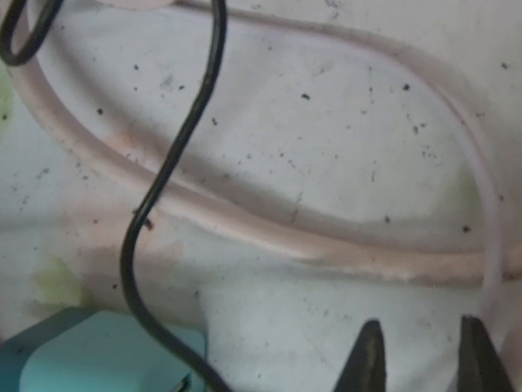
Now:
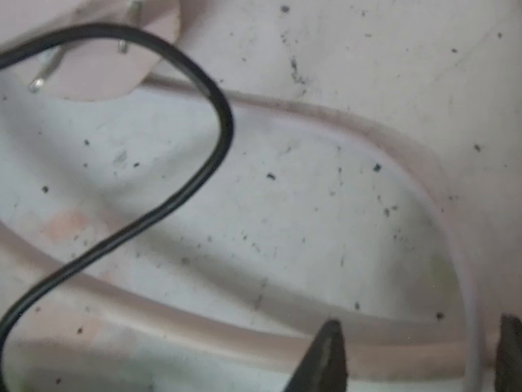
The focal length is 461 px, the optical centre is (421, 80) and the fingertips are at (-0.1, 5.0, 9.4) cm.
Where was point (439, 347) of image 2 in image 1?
[463, 257]
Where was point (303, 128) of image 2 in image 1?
[334, 48]
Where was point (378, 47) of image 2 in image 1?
out of view
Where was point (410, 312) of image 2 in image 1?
[438, 224]
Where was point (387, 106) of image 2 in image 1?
[416, 27]
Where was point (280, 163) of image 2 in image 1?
[314, 84]
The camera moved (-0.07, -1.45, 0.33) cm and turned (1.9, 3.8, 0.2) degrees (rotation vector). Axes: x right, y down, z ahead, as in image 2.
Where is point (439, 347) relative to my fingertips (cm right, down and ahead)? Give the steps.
In image 1: (463, 257)
Lens distortion: small, but non-square pixels can throw off triangulation
Estimated depth ≈ 10.9 cm
Right of the camera ≈ 0.4 cm
Down from the camera ≈ 5.9 cm
Offset = (right, down, depth) − fingertips = (0.4, 5.9, 10.9) − (-0.1, 5.0, 9.4) = (0.5, 0.9, 1.5) cm
Between the fingers? maybe
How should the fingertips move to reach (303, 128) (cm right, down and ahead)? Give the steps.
In image 1: (334, 48)
Lens distortion: small, but non-square pixels can throw off triangulation
Estimated depth ≈ 11.4 cm
Right of the camera = (x − centre x) × depth / focal length = (303 − 421) × 11.4 / 461 = -2.9 cm
Down from the camera = (y − centre y) × depth / focal length = (128 − 80) × 11.4 / 461 = 1.2 cm
Offset = (right, down, depth) − fingertips = (-2.9, 1.2, 11.4) − (-0.1, 5.0, 9.4) = (-2.8, -3.8, 2.0) cm
Between the fingers? no
